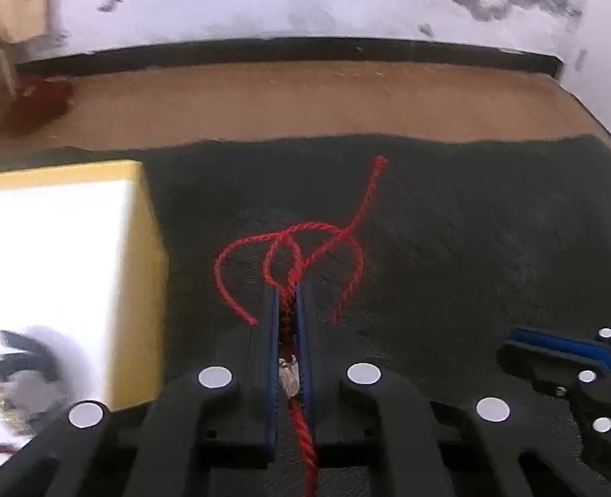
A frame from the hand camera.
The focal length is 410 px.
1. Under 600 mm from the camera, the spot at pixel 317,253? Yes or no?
yes
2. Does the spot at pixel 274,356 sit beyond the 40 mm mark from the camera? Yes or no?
yes
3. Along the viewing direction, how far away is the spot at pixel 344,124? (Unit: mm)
1261
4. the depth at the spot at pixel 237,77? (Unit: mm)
1411
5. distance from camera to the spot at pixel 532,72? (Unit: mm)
1628
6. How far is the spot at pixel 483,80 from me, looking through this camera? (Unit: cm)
154.5
